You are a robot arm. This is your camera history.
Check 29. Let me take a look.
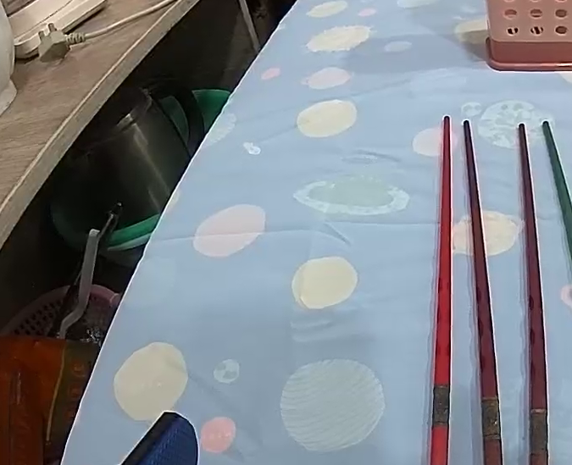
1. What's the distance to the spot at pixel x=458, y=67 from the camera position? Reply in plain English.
Close to 38.5 cm.
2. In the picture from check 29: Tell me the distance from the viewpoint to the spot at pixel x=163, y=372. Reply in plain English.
The depth is 27.1 cm.
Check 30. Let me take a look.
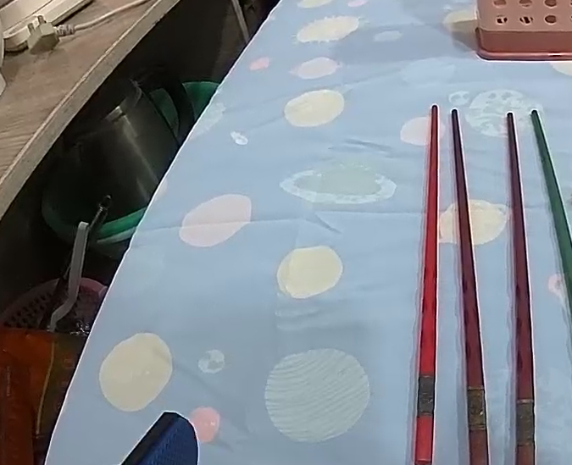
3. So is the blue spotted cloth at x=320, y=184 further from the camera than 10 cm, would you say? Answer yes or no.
yes
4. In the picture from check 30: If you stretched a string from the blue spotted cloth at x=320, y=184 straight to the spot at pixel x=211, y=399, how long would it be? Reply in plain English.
I get 14.7 cm.
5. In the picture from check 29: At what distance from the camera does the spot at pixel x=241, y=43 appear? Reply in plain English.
Roughly 81.0 cm from the viewpoint.
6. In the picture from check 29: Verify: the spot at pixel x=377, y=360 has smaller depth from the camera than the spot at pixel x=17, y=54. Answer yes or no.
yes
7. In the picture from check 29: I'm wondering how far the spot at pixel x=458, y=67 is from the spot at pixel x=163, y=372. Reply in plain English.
The distance is about 31.1 cm.
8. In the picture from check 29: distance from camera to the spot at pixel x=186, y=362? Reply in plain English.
Maybe 27.0 cm.
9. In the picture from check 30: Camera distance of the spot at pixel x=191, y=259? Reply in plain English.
Roughly 31.1 cm.
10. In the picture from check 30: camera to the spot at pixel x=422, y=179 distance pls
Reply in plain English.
About 29.6 cm.
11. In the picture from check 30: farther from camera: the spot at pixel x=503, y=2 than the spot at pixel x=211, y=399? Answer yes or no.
yes
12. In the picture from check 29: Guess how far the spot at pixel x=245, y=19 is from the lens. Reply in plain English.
It's about 77.7 cm away.
